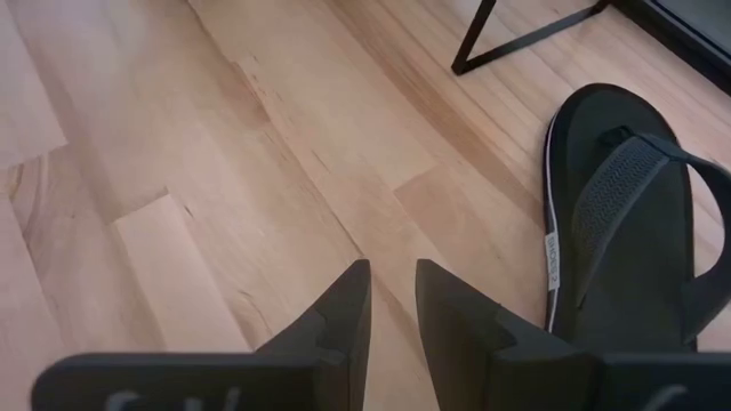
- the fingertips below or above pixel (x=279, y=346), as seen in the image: Above.
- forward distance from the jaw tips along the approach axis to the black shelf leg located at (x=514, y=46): 29.5 centimeters.
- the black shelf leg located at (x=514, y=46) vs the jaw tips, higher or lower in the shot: Higher.
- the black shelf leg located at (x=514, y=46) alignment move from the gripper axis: 13.6 centimeters to the right; 7.6 centimeters up.
